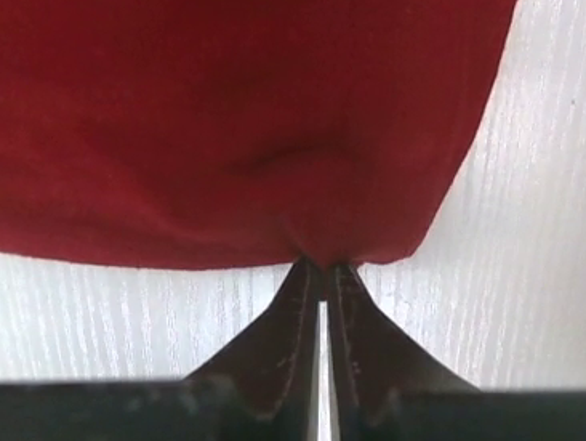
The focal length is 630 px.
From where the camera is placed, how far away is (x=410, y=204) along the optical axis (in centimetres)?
14.6

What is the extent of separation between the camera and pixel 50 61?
13.0cm

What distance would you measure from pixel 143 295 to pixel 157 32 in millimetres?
69

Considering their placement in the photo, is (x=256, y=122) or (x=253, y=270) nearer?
(x=256, y=122)

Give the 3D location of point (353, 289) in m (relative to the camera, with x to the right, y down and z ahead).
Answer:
(0.011, 0.013, 0.116)

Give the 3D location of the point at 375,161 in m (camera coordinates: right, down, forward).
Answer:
(0.019, -0.013, 0.139)

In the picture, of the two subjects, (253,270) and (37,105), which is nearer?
(37,105)

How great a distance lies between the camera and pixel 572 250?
15.4 centimetres

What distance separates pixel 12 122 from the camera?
136 mm

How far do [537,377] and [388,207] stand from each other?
2.95 inches

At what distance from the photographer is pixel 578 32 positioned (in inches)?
5.00

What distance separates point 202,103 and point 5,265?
68mm

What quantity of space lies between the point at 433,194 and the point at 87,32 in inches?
3.28

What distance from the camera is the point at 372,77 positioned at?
0.428 ft

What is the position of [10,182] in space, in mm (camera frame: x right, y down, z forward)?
(-63, -9, 142)

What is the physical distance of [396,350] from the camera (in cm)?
8.8

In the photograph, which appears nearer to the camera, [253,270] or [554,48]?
[554,48]

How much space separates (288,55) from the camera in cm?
12.9

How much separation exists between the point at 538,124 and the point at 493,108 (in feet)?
0.038

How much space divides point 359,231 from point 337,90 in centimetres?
3.5

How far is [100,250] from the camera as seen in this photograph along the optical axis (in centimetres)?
15.2
